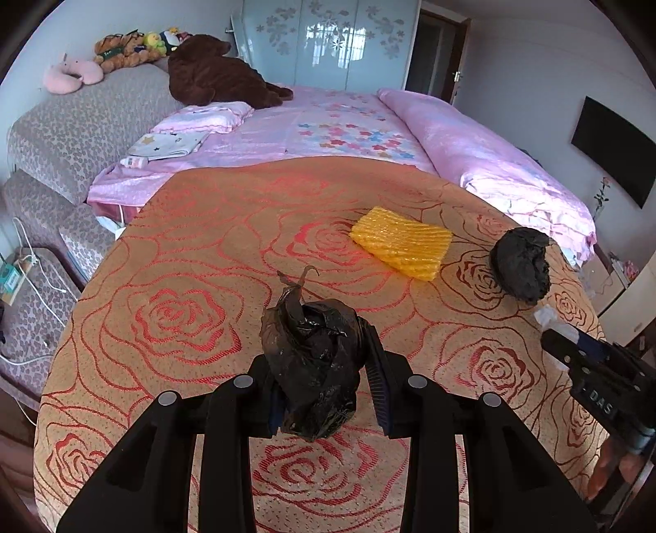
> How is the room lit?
The room is evenly and fairly brightly lit, with a bright reflection on the wardrobe doors.
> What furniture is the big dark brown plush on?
Bed
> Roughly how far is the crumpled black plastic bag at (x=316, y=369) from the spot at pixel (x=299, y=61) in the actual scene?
Approx. 3620 millimetres.
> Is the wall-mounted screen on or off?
Off
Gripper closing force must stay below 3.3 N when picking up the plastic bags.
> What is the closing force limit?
Below 3.3 N
